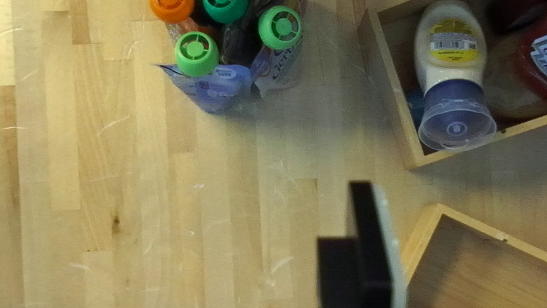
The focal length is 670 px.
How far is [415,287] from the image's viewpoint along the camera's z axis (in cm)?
61.8

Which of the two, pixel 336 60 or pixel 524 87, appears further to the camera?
pixel 336 60

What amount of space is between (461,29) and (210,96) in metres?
0.227

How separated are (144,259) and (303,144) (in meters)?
0.187

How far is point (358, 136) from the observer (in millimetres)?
640

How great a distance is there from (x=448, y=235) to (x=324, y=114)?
16.5cm

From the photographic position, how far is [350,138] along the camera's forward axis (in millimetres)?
640

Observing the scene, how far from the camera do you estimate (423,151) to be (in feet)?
1.878

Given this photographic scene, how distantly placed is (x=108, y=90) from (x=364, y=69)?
0.807 feet

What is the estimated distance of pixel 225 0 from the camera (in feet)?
1.618

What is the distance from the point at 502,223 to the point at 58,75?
17.60 inches

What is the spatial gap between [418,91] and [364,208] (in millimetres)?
486

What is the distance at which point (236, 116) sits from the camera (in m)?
0.644

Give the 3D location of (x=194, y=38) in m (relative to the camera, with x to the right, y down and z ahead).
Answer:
(-0.057, -0.084, 0.497)

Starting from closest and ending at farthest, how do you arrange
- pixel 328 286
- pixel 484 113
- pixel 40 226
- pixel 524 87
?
pixel 328 286 → pixel 484 113 → pixel 524 87 → pixel 40 226

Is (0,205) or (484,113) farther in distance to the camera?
(0,205)

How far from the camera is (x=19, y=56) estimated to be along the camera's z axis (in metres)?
0.651

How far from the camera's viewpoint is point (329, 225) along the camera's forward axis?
0.633 meters

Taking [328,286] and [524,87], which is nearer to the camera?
[328,286]

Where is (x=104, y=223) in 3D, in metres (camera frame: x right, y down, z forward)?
(-0.159, 0.066, 0.636)

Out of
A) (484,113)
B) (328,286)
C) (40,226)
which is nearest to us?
(328,286)

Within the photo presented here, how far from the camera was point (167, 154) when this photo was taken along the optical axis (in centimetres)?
64.1

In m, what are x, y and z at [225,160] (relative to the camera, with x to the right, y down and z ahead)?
(-0.045, 0.007, 0.640)
